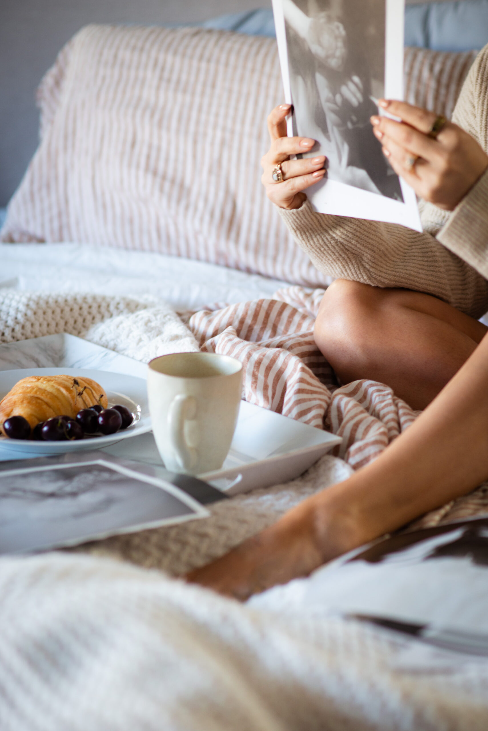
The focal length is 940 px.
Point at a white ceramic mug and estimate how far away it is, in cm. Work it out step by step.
Location: (194, 409)
Opposite edges: (191, 473), (196, 353)
Size in pixels = sqrt((196 - 191)^2 + (473 - 353)^2) = 120 px
True size: about 10.5 cm
Depth = focal length * true size / size in pixels = 940 * 10.5 / 120 = 82.2 cm
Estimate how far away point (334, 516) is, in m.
0.770
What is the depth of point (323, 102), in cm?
94.0
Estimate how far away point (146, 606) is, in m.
0.645
